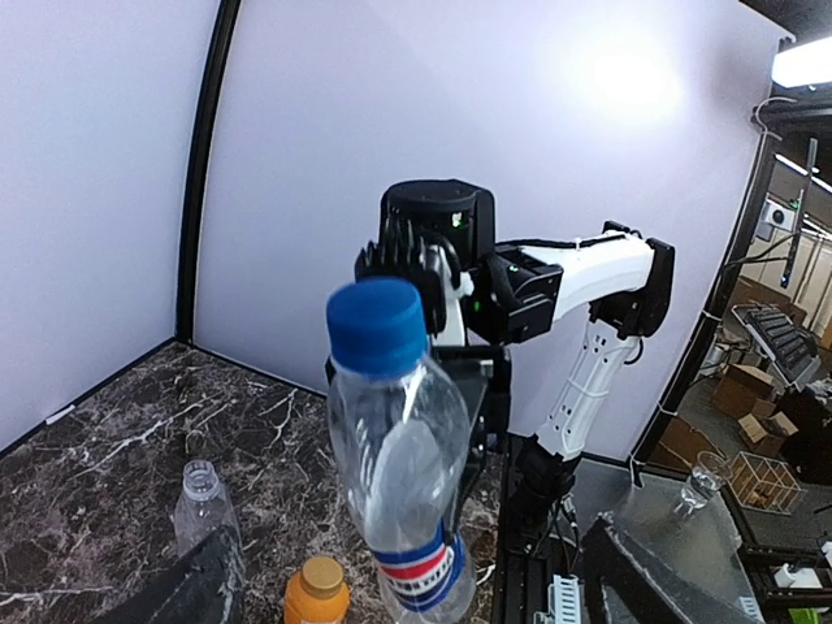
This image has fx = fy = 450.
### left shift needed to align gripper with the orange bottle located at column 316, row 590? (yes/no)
Yes.

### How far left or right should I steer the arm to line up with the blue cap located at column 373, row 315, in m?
Left 0.011 m.

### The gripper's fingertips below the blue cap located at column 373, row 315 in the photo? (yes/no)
Yes.

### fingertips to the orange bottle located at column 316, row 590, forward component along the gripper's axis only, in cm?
About 15.2 cm.

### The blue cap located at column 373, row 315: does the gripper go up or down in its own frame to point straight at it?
Up.

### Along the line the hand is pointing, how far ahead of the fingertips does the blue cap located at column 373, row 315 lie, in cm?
About 4.2 cm.

